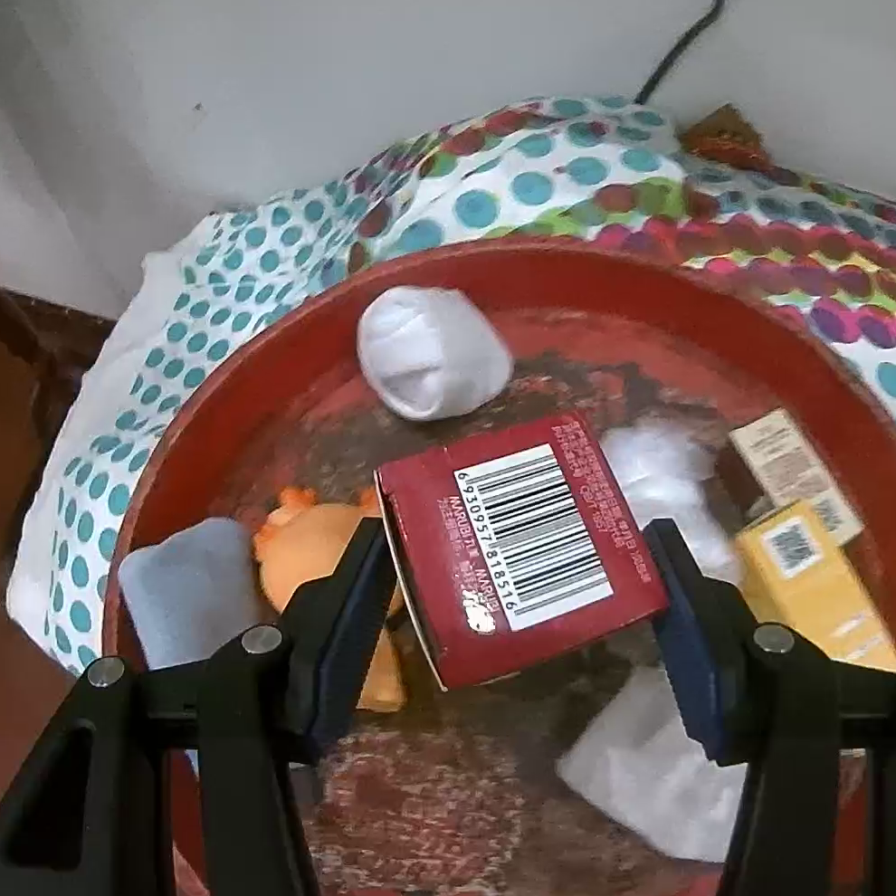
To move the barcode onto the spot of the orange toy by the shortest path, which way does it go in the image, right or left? left
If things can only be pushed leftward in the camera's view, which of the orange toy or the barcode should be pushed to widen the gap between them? the orange toy
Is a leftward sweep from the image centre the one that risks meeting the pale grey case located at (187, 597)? yes
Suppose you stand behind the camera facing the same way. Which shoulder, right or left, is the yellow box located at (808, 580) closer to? right
